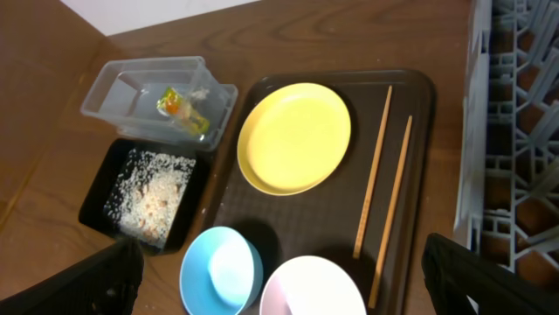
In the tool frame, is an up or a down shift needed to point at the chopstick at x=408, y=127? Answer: It's down in the gripper's frame.
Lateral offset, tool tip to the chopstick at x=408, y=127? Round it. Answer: Best guess: 17 cm right.
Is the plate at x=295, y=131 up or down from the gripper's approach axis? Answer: Go down.
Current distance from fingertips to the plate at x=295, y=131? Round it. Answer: I estimate 36 cm.
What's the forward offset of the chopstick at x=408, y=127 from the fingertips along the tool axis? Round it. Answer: The chopstick at x=408, y=127: 28 cm.
